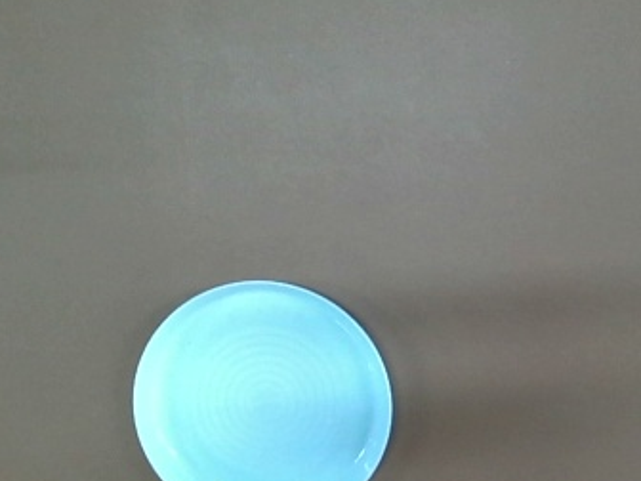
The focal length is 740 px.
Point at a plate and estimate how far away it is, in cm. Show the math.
Position in the image: (264, 392)
Opposite edges: (134, 404), (392, 404)
Size in the image = 392 - 134 = 258 px
Actual size ≈ 18.8 cm
Distance from the camera = focal length · actual size / size in the image = 740 · 18.8 / 258 = 53.9 cm
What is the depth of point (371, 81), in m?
0.502
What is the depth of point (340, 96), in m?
0.504
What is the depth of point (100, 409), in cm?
54.4
